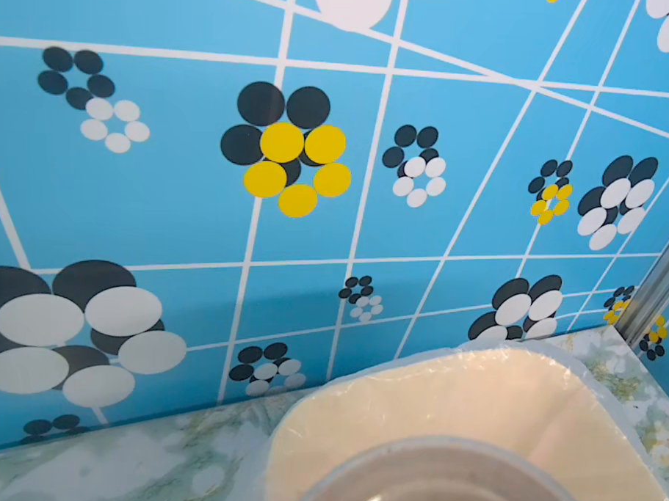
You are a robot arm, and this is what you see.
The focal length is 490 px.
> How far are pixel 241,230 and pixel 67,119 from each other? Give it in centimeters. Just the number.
14.4
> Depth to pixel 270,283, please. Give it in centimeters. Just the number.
49.7
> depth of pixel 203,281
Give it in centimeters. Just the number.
47.4
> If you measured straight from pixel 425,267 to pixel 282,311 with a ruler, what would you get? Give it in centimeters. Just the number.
16.0
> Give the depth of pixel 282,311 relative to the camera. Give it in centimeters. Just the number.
52.6
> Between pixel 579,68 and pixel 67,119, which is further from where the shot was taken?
pixel 579,68
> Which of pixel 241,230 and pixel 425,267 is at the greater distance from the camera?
pixel 425,267
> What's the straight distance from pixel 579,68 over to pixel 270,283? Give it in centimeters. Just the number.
34.5
